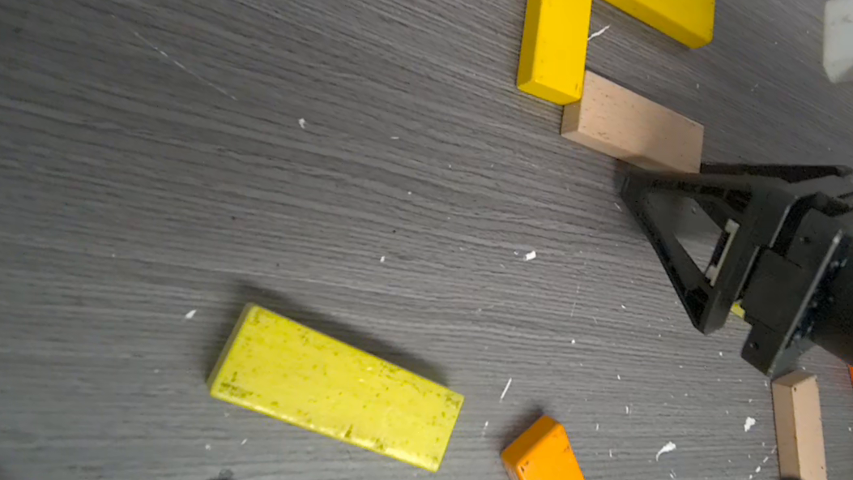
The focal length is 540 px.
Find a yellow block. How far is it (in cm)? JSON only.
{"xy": [291, 375], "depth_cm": 18.2}
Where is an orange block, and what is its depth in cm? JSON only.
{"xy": [539, 459], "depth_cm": 23.1}
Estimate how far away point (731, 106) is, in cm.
34.3
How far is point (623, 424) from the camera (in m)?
0.278
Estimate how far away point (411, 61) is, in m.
0.227
